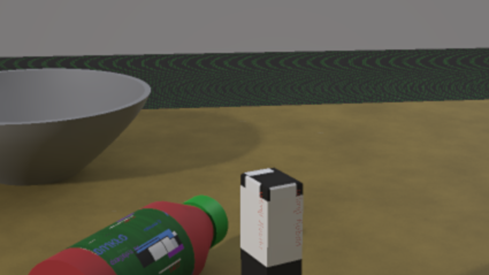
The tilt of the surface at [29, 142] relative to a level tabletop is 53 degrees.
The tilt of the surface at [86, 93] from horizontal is 52 degrees.
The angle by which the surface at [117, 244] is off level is 21 degrees.
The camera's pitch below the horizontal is 16 degrees.
